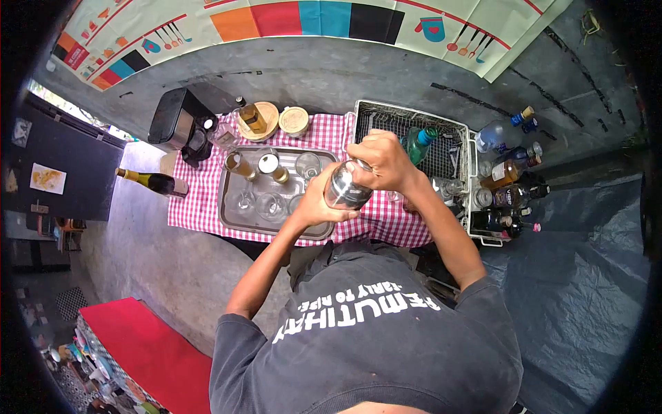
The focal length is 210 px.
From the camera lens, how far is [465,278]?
0.32 metres

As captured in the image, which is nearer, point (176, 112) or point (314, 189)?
point (314, 189)

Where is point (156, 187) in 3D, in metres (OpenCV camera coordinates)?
(-0.630, -0.075, 0.569)

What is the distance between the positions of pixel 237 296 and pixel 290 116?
0.56 meters

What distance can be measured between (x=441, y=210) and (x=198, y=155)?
0.82m

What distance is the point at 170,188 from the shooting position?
0.61m

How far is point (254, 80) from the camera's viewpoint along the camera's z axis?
55.9cm

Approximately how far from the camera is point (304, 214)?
38.0 cm

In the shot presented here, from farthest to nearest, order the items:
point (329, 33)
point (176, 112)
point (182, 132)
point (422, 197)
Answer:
point (182, 132) > point (176, 112) > point (329, 33) > point (422, 197)

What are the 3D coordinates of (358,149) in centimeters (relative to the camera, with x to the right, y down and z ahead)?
(3.8, -8.4, 29.4)

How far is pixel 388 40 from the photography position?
1.169 ft

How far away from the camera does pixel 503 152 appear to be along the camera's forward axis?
559 millimetres

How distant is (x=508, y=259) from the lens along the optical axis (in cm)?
64.4

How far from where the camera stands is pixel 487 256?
734 millimetres

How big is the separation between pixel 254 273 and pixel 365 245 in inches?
10.27

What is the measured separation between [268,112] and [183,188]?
431 millimetres

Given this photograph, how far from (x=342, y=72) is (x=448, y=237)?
1.638ft

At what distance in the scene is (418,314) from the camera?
8.23 inches

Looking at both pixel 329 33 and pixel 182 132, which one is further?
pixel 182 132

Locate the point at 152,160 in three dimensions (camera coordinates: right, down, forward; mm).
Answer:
(-1628, -426, 1373)

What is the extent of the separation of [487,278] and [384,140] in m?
0.28

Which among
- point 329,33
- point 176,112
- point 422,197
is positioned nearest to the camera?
point 422,197

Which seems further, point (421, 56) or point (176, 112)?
point (176, 112)
